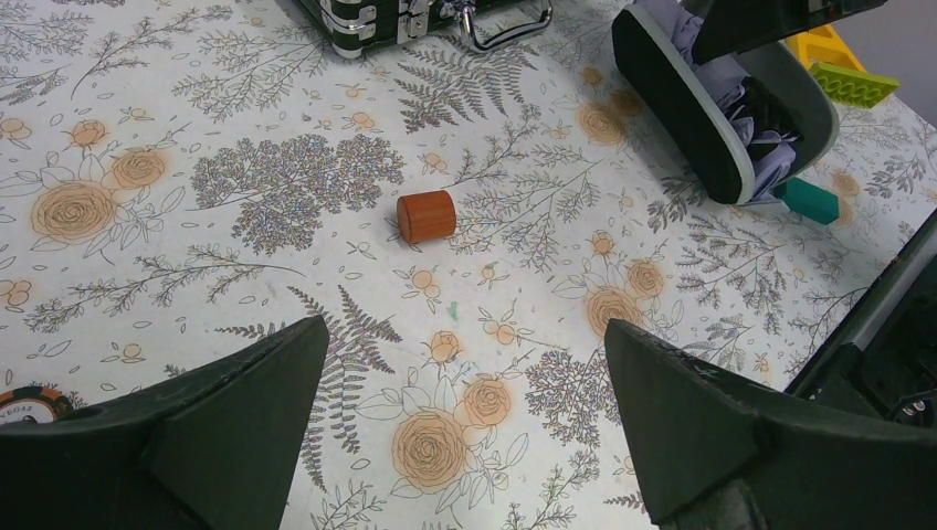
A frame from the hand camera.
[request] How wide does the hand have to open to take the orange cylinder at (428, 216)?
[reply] about 35 millimeters
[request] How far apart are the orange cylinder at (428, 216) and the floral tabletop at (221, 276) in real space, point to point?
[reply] about 121 millimeters
